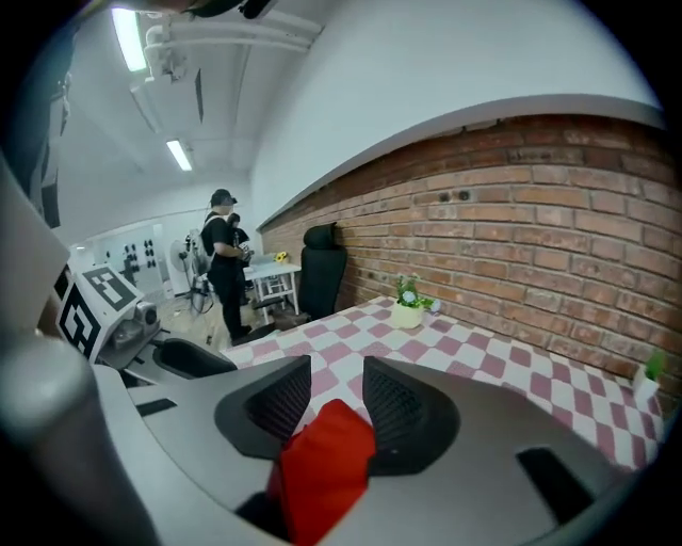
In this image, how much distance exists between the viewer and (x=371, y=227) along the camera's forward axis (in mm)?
802

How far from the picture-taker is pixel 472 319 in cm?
46.1

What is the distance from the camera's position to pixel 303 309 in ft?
3.945

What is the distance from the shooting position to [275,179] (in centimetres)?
162.2

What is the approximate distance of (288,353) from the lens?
438mm

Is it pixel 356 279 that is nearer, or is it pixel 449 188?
pixel 449 188

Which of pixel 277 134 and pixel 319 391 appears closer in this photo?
pixel 319 391

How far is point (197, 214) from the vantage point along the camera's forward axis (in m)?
3.003

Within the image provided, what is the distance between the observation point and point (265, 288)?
1649 mm

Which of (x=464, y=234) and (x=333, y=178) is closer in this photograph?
(x=464, y=234)

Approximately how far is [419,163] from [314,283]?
35.13 inches

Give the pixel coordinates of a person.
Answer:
(226,262)

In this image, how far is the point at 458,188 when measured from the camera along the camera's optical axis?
42.0 centimetres

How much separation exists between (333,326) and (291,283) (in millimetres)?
1235

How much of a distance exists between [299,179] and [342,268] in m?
0.773

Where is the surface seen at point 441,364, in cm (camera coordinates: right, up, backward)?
(27.0, -21.8, -33.8)

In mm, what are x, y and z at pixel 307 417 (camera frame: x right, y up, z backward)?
(-54, -266, -250)

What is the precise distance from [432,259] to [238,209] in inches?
171.89
